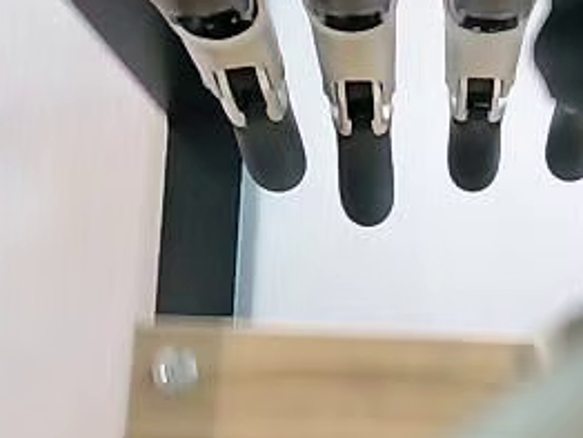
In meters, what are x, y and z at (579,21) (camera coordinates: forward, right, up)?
(0.051, 0.022, 0.015)

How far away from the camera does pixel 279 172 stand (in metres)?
0.14

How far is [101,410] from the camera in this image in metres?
0.21

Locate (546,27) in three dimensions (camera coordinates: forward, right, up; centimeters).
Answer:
(5.6, 2.2, 1.6)

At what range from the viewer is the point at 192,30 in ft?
0.37

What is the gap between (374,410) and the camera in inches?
5.55

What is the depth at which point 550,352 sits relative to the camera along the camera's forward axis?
141 mm

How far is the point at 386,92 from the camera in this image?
132 millimetres

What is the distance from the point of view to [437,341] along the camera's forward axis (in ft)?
0.47

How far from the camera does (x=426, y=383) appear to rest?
0.14 metres

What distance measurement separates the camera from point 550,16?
0.06 metres

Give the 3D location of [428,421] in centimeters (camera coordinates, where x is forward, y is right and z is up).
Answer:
(13.9, 3.0, -4.4)
